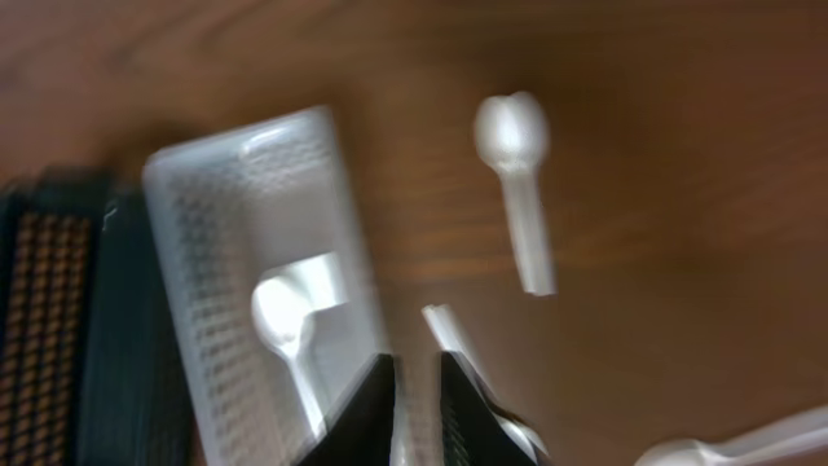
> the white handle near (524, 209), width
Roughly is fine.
1 inch
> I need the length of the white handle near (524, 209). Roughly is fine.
4 inches
